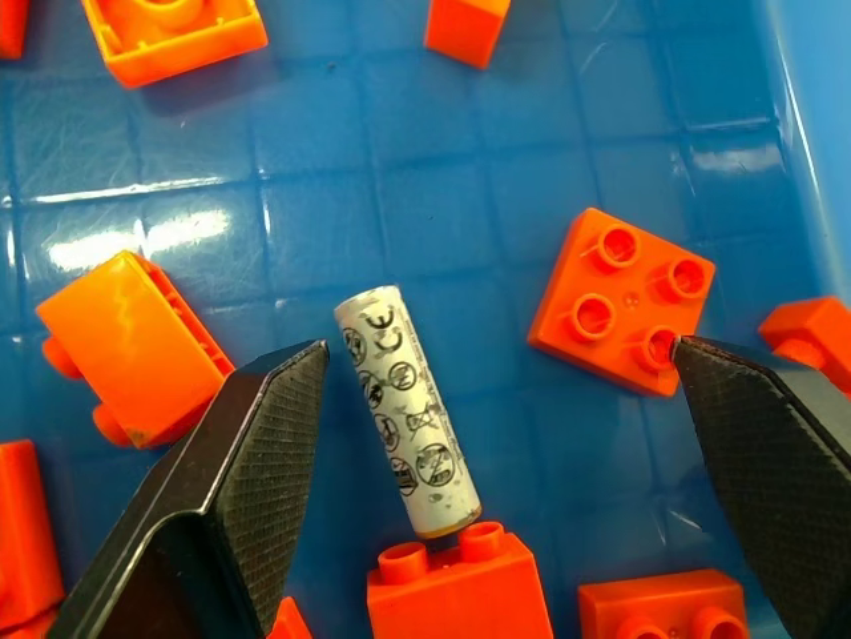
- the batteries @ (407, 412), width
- around 1.4 centimetres
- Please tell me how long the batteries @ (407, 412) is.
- around 4.9 centimetres
